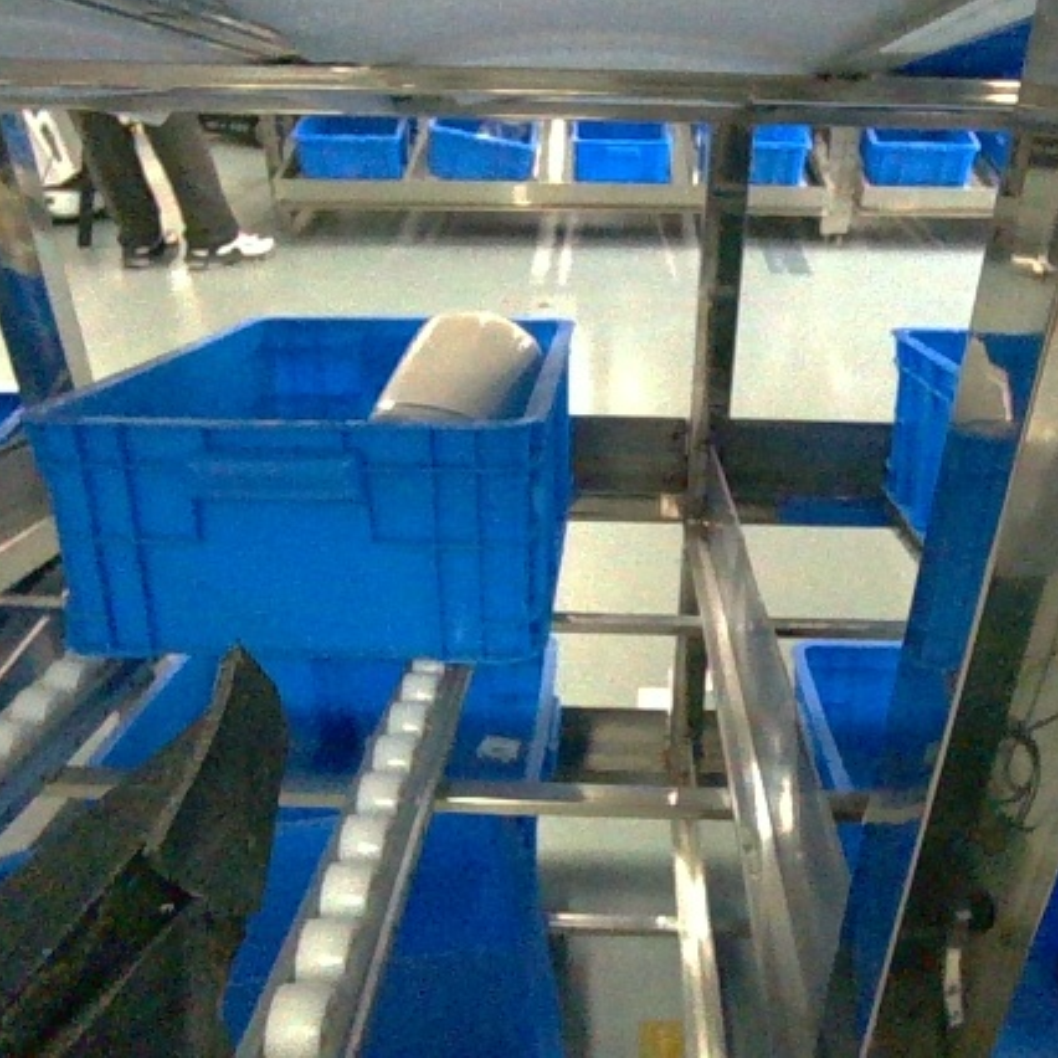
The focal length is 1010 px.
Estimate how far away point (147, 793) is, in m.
0.082
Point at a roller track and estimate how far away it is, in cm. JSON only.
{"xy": [376, 835], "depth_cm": 51.0}
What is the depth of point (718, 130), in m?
0.886
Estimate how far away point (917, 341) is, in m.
0.977
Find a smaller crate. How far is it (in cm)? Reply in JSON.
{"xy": [301, 488], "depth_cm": 61.0}
